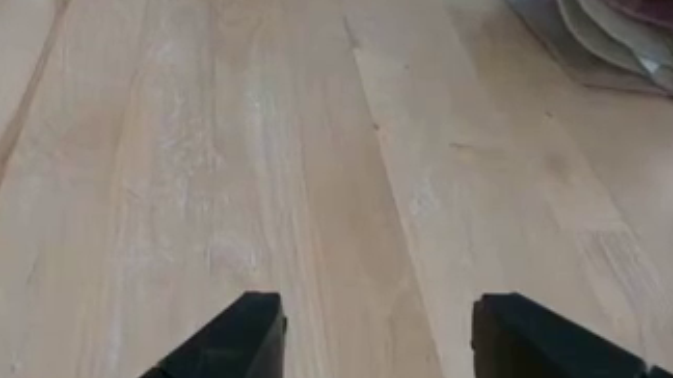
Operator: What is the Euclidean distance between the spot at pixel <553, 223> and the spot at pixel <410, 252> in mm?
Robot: about 97 millimeters
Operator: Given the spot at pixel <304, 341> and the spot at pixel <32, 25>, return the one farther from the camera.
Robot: the spot at pixel <32, 25>
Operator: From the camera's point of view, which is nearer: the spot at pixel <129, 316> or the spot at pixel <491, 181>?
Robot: the spot at pixel <129, 316>
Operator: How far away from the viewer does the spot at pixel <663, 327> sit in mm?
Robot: about 332 millimeters
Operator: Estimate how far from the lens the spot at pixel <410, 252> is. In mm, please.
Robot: about 326 millimeters
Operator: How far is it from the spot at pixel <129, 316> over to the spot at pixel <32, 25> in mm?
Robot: about 225 millimeters
